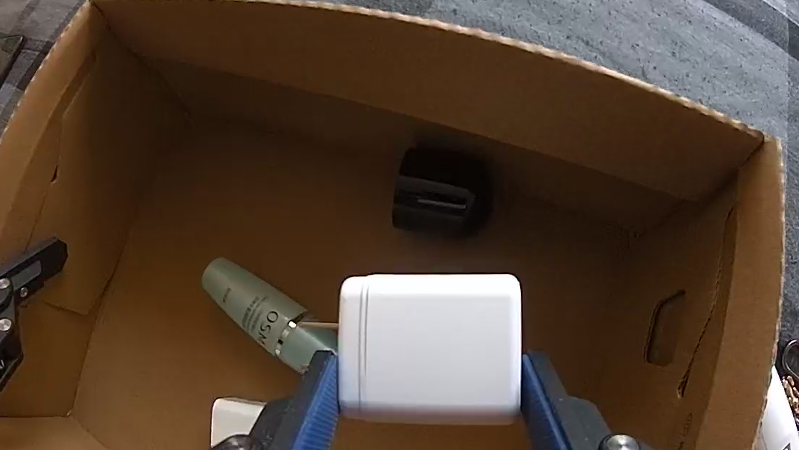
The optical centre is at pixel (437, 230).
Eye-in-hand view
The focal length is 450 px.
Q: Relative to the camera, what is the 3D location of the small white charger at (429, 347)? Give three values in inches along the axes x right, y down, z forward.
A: (0.0, 1.0, 4.5)
